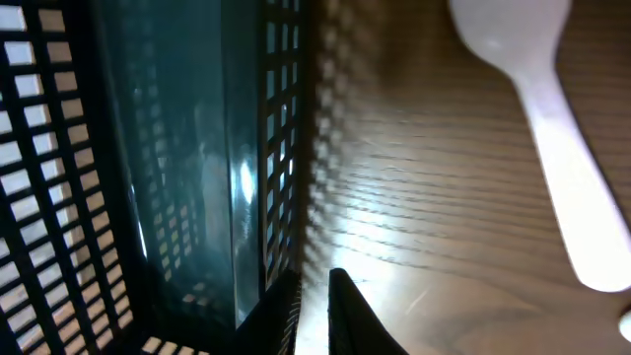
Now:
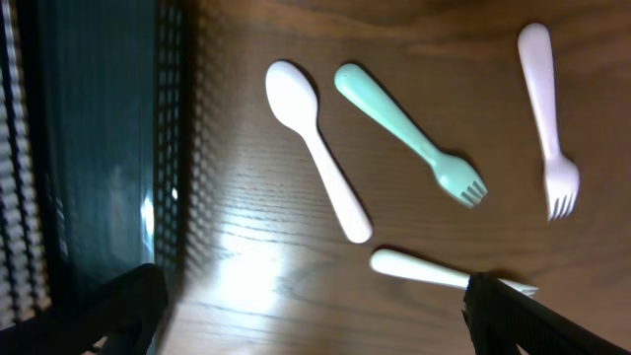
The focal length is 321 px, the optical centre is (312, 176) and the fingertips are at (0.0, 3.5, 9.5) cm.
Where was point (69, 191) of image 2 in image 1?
[143, 155]
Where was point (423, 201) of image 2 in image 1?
out of view
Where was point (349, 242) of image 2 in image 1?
[579, 285]
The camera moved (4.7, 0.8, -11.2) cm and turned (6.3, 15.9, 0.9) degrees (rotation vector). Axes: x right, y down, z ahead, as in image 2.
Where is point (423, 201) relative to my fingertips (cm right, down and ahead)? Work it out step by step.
In image 1: out of view, so can't triangulate
Depth ≈ 27.0 cm
Right of the camera = (x - centre x) · depth / focal length = (423 - 312) · 27.0 / 321 = 9.3 cm
Down from the camera = (y - centre y) · depth / focal length = (201 - 176) · 27.0 / 321 = 2.1 cm
Offset = (right, down, depth) - fingertips = (9.3, 2.1, 27.0) - (0.0, 3.5, 9.5) = (9.3, -1.4, 17.5) cm
If I closed now, would that point be between the fingertips? no
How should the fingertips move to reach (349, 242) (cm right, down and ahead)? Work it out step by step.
In image 1: (579, 285)
Lens distortion: small
Corrected for the turn = (579, 285) rotated by (-6.3, -15.9, -0.9) degrees = (462, 301)
Shift in x = 462 - 349 = 113 px
Pixels from centre = 462 - 312 = 150 px
Depth = (focal length · move right - pixels from centre · move ahead) / shift = (321 · 4.7 - 150 · (-11.2)) / 113 = (1508.7 - (-1680)) / 113 = 3188.7 / 113 = 28.2 cm
Right of the camera = (x - centre x) · depth / focal length = (349 - 312) · 28.2 / 321 = 3.3 cm
Down from the camera = (y - centre y) · depth / focal length = (242 - 176) · 28.2 / 321 = 5.8 cm
Offset = (right, down, depth) - fingertips = (3.3, 5.8, 28.2) - (0.0, 3.5, 9.5) = (3.3, 2.3, 18.7) cm
If I closed now, would that point be between the fingertips? no
